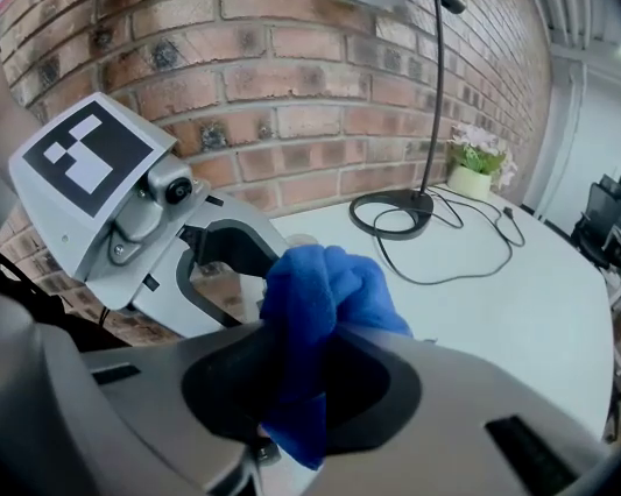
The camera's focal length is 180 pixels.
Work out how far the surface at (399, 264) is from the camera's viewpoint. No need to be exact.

about 23 cm

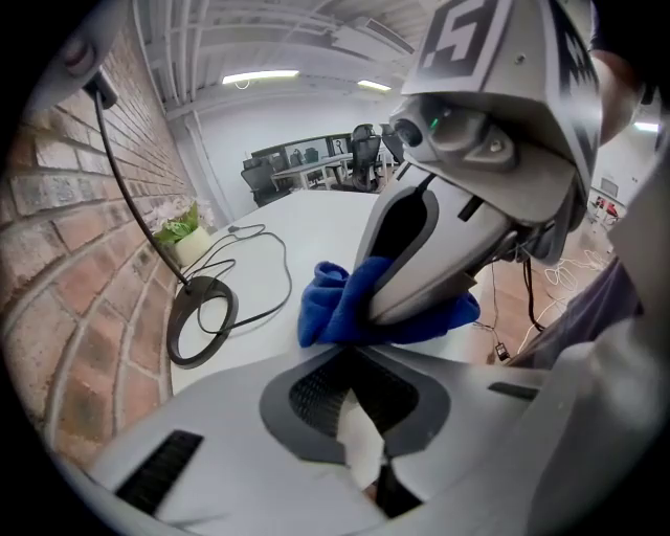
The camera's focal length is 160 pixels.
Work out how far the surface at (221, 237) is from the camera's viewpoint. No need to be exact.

about 46 cm

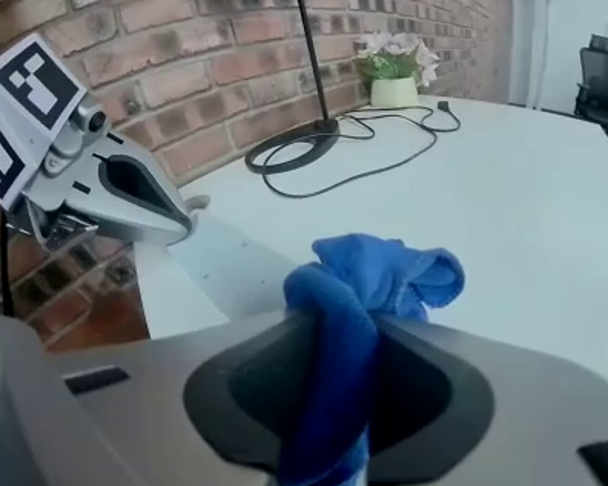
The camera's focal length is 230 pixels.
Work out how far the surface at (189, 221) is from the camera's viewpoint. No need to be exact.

about 21 cm

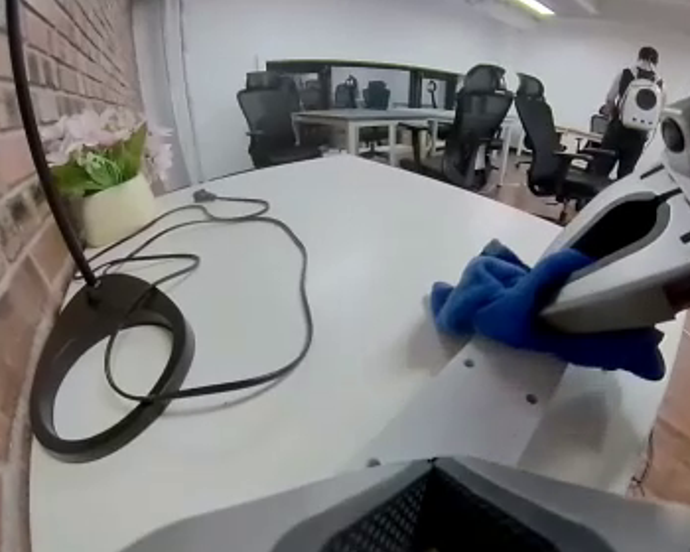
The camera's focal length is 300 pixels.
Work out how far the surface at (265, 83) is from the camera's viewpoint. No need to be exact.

about 260 cm

